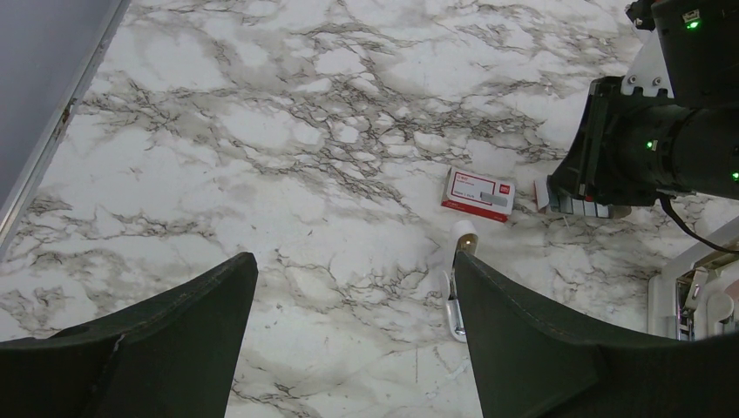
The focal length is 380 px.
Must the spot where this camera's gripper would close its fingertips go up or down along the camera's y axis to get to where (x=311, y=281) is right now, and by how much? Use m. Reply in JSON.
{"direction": "down", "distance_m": 0.045}

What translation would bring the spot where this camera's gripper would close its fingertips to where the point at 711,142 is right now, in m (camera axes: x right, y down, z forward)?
(0.198, -0.059, 0.061)

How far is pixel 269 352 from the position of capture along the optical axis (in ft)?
1.090

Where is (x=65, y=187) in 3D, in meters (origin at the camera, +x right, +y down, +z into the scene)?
(-0.305, -0.026, 0.370)

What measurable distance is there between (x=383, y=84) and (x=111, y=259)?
1.091 ft

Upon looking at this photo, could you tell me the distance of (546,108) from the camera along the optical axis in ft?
1.437

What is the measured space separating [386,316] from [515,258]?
0.464 ft

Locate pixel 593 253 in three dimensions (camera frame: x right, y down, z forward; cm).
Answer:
(22.5, 4.1, 38.2)

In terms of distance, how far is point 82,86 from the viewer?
1.361 ft

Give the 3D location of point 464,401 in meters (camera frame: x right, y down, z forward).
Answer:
(0.080, 0.164, 0.329)

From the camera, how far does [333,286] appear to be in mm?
355

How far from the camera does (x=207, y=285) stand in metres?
0.106

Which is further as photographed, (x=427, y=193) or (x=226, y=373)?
(x=427, y=193)

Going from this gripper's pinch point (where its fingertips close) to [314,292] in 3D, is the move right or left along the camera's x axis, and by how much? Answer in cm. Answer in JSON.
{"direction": "left", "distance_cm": 4.7}

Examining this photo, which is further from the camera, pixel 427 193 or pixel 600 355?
pixel 427 193

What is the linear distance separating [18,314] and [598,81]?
20.80 inches

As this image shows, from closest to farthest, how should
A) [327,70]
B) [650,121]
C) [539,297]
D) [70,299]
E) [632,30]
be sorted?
[539,297]
[650,121]
[70,299]
[327,70]
[632,30]

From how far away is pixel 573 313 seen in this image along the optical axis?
88 mm

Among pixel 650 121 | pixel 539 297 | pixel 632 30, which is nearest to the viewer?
pixel 539 297

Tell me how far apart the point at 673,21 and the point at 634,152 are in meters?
0.098

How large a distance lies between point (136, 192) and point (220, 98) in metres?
0.132

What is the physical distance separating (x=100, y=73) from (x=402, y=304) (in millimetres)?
415

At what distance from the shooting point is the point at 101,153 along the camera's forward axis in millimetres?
385

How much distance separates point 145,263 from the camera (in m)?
0.351

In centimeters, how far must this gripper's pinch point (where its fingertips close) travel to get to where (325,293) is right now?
21.4

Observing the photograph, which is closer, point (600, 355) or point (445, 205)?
point (600, 355)

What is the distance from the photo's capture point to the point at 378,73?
440 millimetres
